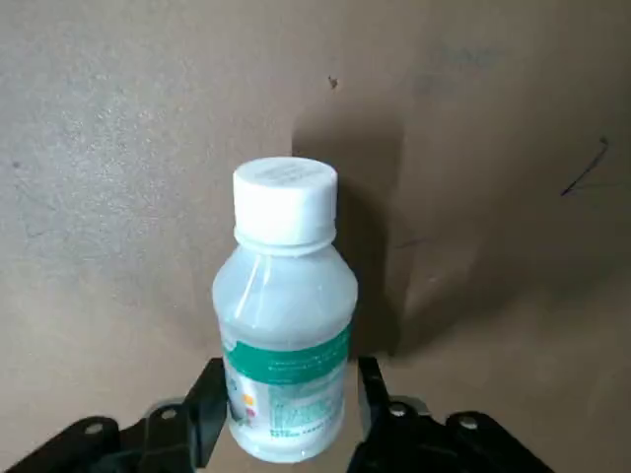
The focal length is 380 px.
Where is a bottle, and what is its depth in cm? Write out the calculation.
Position in the image: (286, 290)
Opposite edges: (215, 309), (353, 309)
Span in pixels = 353 - 215 = 138 px
Real span: about 4.1 cm
Depth = focal length * real span / span in pixels = 380 * 4.1 / 138 = 11.3 cm
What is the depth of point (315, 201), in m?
0.100
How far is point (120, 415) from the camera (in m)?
0.199
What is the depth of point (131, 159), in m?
0.131
